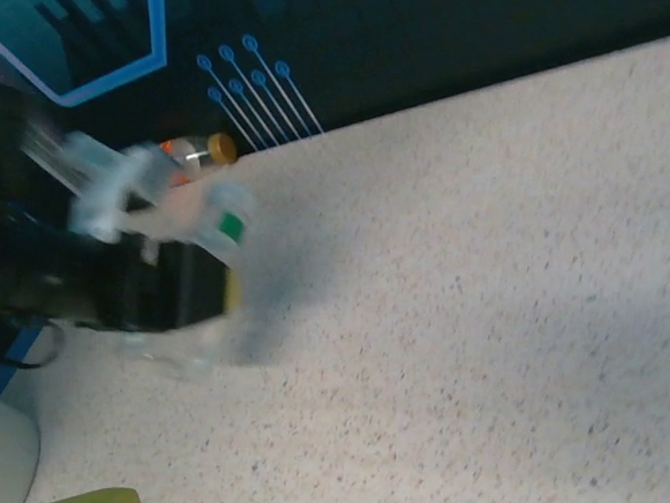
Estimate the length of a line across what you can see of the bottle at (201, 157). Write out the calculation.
Real size: about 4.9 cm
Opposite edges: (195, 137), (206, 173)
Size in the image = sqrt((206 - 195)^2 + (173 - 137)^2) = 38 px
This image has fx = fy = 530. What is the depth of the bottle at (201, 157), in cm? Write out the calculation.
Depth = focal length * real size / size in the image = 530 * 4.9 / 38 = 68.3 cm
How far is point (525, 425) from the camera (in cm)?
33.8
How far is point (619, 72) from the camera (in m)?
0.482
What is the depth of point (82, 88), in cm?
70.2
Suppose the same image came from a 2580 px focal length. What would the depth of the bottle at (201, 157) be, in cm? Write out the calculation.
Depth = focal length * real size / size in the image = 2580 * 4.9 / 38 = 332.7 cm
